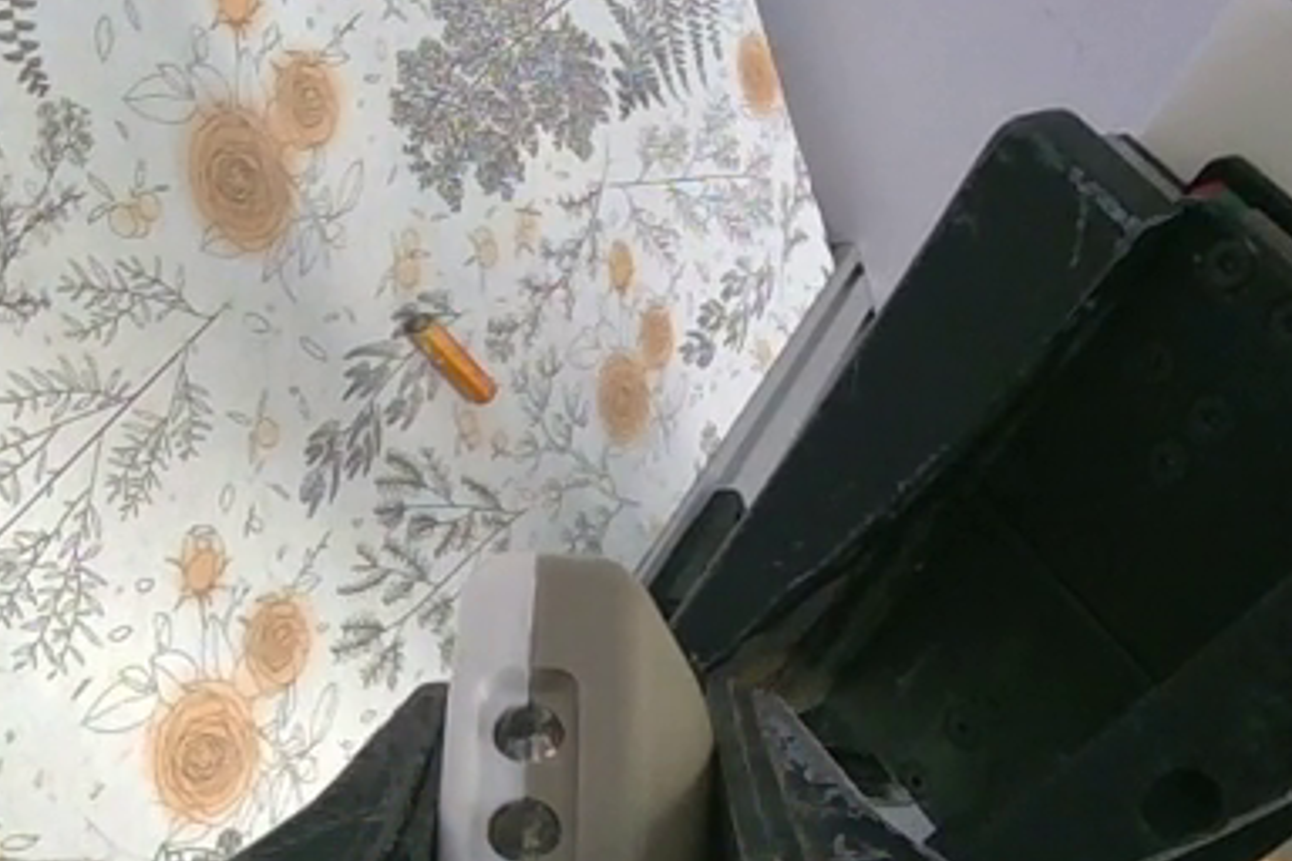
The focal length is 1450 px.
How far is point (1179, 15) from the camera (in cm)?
67.6
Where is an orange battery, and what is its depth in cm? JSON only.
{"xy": [439, 344], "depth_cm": 51.0}
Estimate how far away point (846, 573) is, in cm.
18.1
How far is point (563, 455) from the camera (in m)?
0.58
